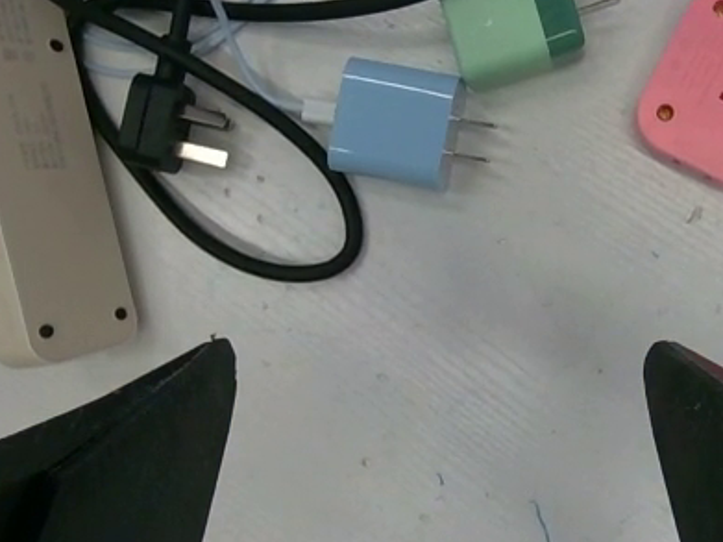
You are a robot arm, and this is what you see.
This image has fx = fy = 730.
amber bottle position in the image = no amber bottle visible
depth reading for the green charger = 244 mm
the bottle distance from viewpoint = not found
